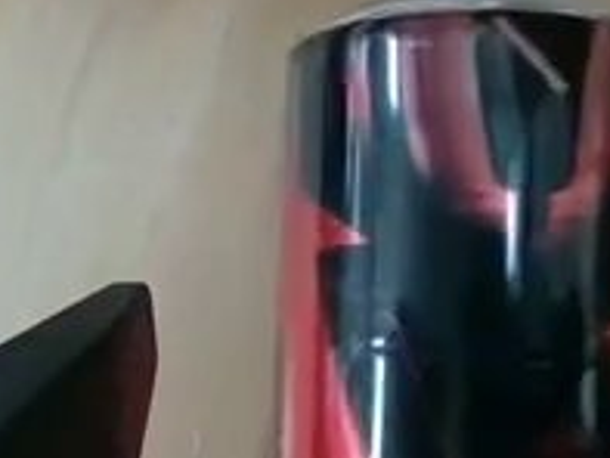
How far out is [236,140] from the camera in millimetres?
204

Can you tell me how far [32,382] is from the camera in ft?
0.267

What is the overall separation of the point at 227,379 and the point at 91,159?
5.3 cm

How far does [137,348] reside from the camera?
0.103 m

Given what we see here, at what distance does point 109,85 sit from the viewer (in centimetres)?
20.9

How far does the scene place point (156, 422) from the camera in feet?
0.665

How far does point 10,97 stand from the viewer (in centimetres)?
21.2

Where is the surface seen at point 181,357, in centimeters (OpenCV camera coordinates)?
(-2.4, 2.5, 20.3)

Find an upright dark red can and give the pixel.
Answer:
(490,363)

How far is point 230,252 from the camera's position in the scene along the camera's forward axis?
20.3 cm

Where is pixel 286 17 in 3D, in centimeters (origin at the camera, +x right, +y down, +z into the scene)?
(-0.4, -4.4, 20.5)

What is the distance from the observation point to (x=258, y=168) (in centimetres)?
20.3
